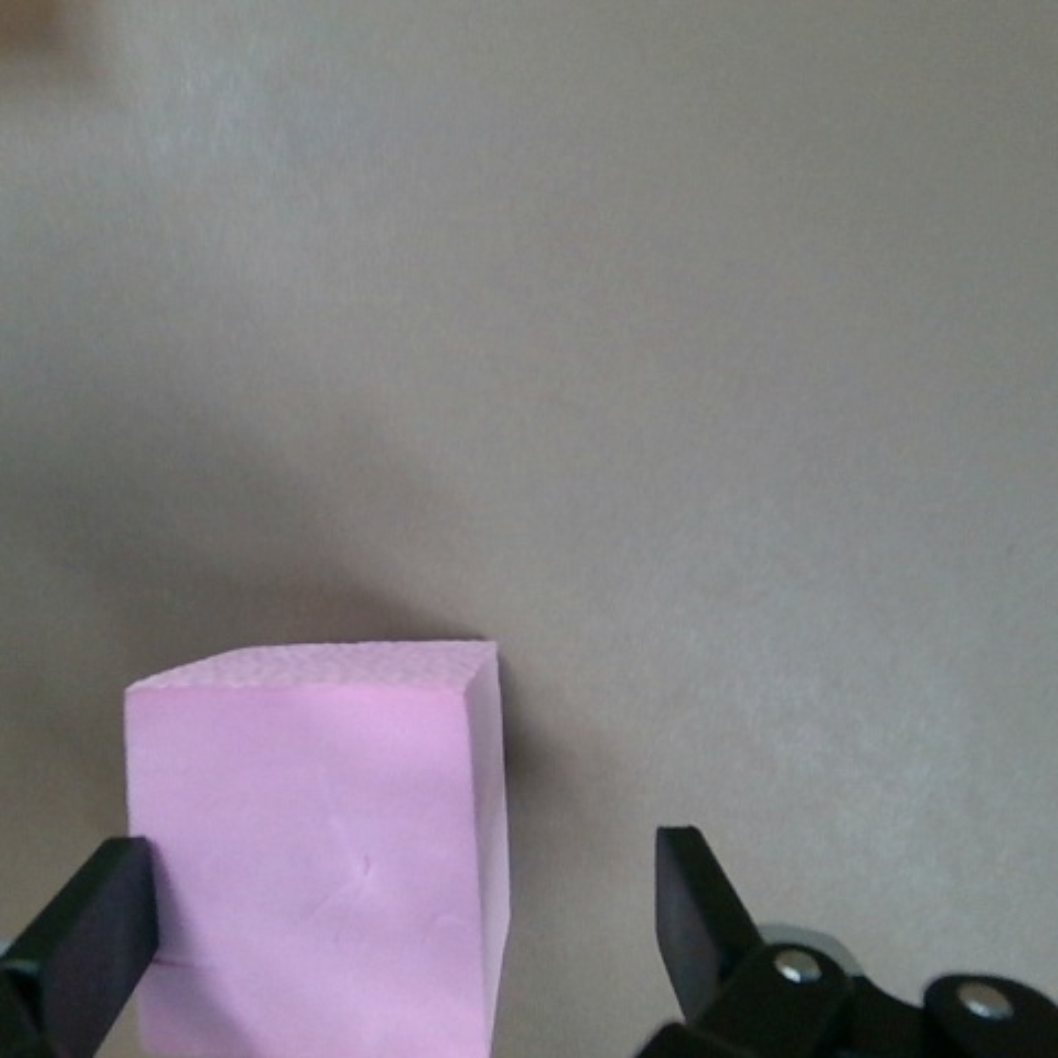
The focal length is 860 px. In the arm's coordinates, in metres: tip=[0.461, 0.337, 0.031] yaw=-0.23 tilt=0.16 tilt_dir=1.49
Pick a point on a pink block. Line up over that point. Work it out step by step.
Pink block: at (318, 803)
Going straight down, the gripper lands at: (407, 842)
Offset right in the picture ≈ -0.013 m
Offset up in the picture ≈ 0.015 m
Picture right, in the arm's axes = (cos(yaw), sin(yaw)) = (cos(-0.23), sin(-0.23)) = (0.974, -0.228)
Picture up, in the arm's axes = (-sin(yaw), cos(yaw)) = (0.228, 0.974)
Move = offset right * picture right + offset up * picture up = -0.013 * (0.974, -0.228) + 0.015 * (0.228, 0.974) = (-0.009, 0.018) m
Goal = tip + move = (0.461, 0.337) + (-0.009, 0.018) = (0.452, 0.355) m
Length of the move = sqrt((-0.009)^2 + 0.018^2) = 0.02012 m
Lined up before moving (within 0.02 m)? 0.02012 >= 0.02, so no
